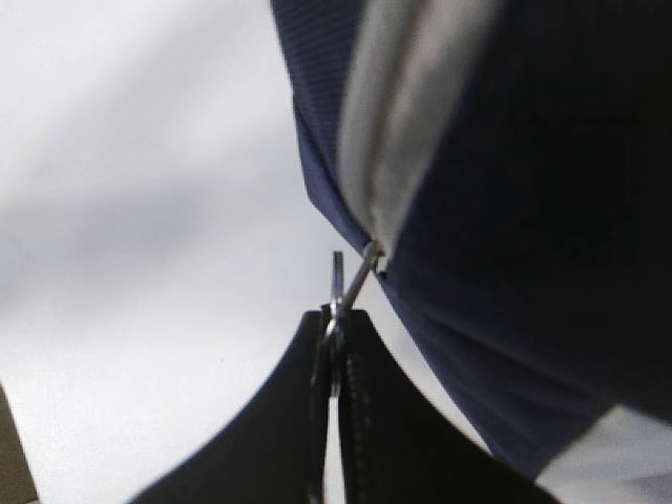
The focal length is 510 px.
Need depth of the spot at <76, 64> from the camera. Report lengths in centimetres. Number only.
31.1
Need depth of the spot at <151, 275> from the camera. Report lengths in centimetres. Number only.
23.5
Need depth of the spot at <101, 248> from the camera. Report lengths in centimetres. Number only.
24.7
